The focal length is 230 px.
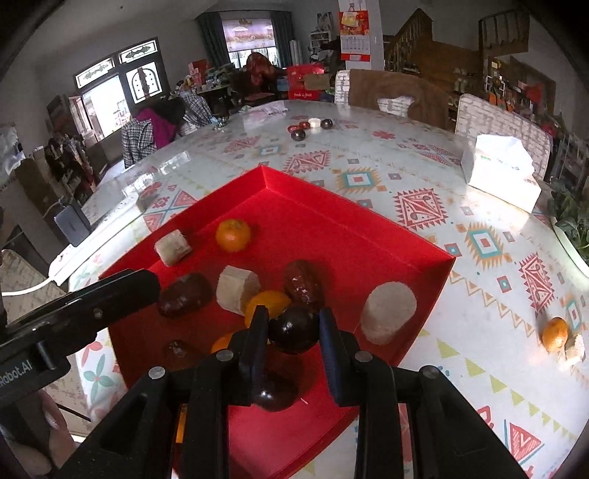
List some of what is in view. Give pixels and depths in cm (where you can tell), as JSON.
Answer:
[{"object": "large pale cylinder", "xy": [388, 311], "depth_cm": 12.4}, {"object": "white tissue box", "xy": [501, 173]}, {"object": "lone mandarin", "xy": [555, 334]}]

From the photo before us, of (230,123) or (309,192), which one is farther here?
(230,123)

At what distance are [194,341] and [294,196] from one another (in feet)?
0.59

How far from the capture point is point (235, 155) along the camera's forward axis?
39.0cm

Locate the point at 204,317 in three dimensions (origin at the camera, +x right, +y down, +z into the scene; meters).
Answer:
(-0.069, 0.051, 0.168)

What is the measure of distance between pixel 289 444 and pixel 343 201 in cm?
19.5

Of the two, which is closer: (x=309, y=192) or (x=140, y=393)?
(x=140, y=393)

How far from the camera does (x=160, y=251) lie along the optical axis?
0.638 feet

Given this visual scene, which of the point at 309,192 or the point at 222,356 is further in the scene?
the point at 309,192

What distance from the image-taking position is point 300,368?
0.447 feet

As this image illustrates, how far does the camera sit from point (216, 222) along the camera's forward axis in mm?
247

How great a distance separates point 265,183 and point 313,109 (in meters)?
0.48

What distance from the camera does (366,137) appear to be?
0.39m

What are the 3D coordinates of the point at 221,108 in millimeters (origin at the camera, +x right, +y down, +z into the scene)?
(-1105, -2341, 2948)

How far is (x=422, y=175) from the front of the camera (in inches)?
10.97

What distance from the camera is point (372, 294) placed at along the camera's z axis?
0.438ft

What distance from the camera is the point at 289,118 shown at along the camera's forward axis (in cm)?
53.0
